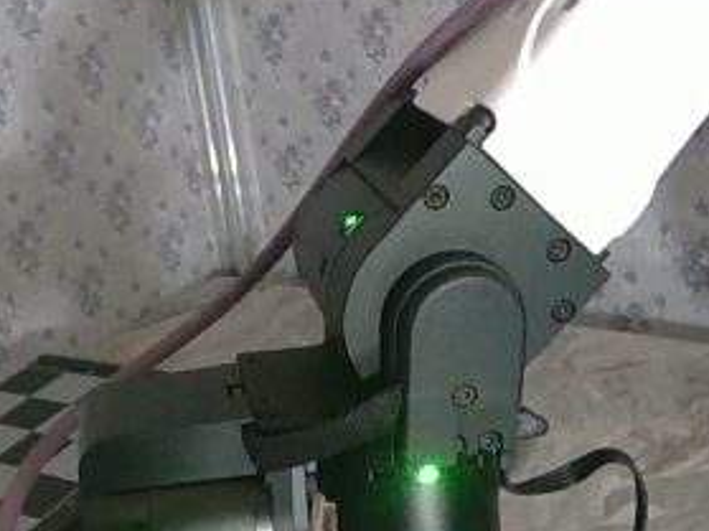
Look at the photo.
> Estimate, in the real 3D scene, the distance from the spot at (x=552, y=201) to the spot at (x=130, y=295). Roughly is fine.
I'd say 76 cm.
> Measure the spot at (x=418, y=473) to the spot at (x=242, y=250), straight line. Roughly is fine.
roughly 83 cm
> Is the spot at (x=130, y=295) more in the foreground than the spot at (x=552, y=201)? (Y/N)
N
